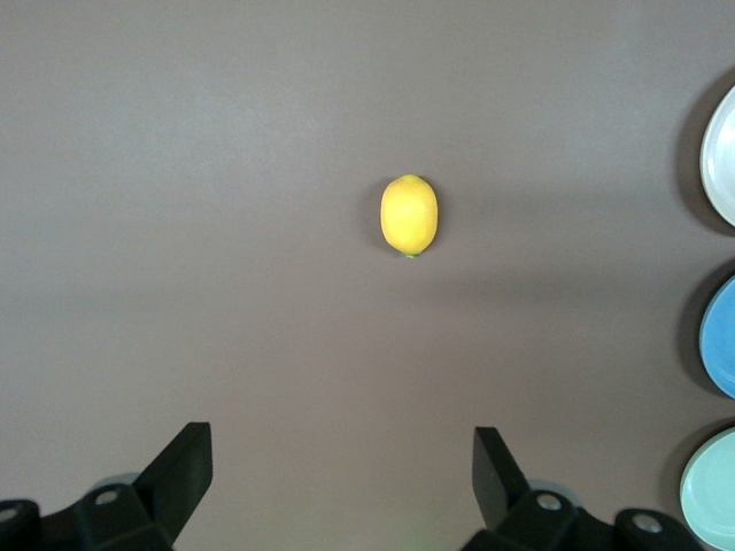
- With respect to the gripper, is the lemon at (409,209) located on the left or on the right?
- From what I can see, right.
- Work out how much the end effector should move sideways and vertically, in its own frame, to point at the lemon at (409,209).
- Move the gripper 5.0 cm right and 10.9 cm up.
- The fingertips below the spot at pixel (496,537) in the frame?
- No.
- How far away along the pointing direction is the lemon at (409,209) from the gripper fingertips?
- 31.0 cm forward.
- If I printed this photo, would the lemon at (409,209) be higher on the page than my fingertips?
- Yes.
